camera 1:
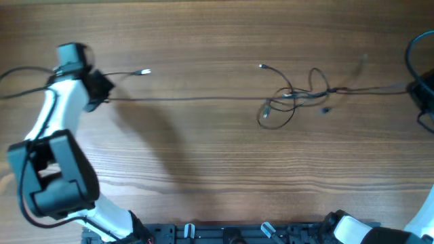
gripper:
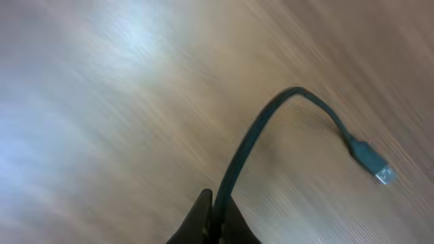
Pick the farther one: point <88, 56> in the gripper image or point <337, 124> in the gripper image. point <337, 124> in the gripper image
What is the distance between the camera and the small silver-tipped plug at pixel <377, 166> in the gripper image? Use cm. 17.8
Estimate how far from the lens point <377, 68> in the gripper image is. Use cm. 17.1
